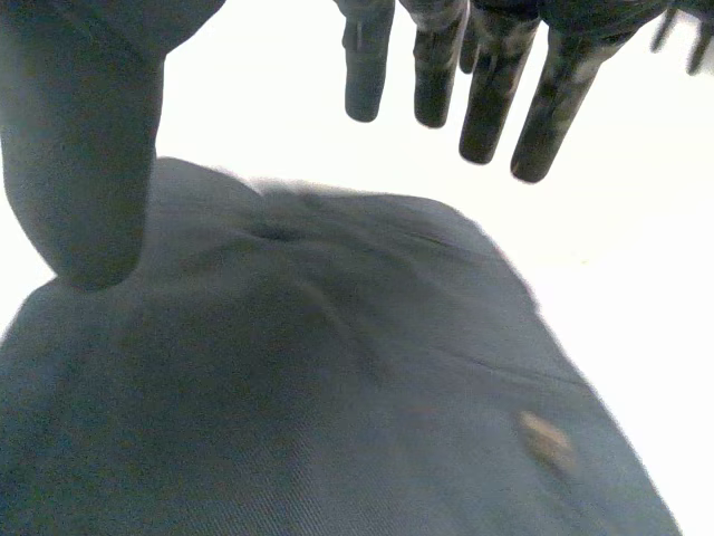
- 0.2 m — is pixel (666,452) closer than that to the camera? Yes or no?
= no
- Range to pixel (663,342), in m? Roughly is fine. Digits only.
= 0.68
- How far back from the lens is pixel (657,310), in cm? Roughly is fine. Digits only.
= 71
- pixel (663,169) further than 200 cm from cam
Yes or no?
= no
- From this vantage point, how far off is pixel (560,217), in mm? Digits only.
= 774
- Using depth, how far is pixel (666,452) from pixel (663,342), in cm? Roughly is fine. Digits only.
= 21
